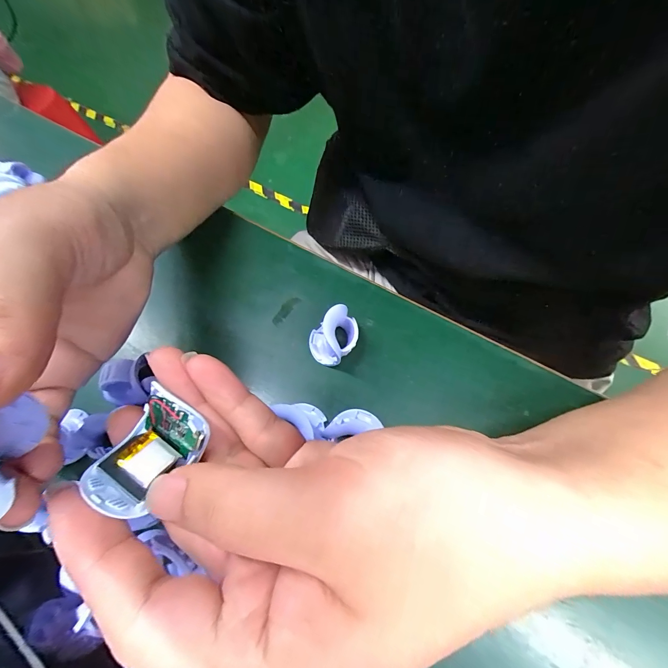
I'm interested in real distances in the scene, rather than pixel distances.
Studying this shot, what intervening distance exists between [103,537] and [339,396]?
140 mm

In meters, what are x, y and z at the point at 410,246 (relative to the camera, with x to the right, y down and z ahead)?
(0.075, -0.086, 0.320)

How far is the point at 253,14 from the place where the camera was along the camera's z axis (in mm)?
234

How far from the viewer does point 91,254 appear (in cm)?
13.3

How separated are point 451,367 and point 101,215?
0.211 metres

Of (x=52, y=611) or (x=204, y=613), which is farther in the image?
(x=52, y=611)

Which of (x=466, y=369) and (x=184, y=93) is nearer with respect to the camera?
(x=466, y=369)

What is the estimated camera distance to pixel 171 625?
86 millimetres

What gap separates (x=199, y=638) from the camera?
0.275 feet

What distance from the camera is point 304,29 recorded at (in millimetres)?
244

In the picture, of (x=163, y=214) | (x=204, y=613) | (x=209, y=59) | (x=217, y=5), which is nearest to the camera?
(x=204, y=613)

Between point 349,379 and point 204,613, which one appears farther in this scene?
point 349,379

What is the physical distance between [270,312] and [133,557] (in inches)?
6.64

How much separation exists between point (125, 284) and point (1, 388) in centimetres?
8.8

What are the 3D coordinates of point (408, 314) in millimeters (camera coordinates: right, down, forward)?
(56, -15, 246)

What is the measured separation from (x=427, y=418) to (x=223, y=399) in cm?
13.1

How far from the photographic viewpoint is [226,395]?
0.415ft

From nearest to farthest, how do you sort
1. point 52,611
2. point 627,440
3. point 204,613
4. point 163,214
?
point 204,613
point 627,440
point 52,611
point 163,214

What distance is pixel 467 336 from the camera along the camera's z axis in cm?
23.1

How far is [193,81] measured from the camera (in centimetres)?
27.9

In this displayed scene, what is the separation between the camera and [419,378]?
0.217 m

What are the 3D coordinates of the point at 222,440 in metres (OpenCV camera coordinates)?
(-0.044, 0.042, 0.128)

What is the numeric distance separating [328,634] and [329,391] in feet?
0.483
